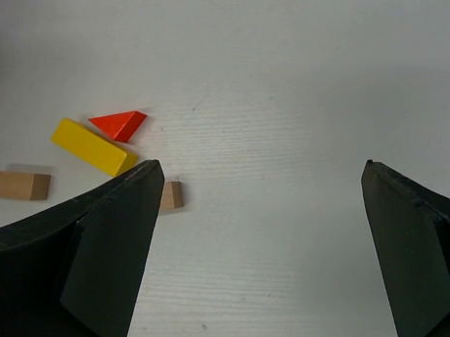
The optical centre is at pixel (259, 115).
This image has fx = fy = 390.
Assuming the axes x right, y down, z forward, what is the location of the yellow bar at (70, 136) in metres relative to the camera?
(-0.173, 0.019, 0.352)
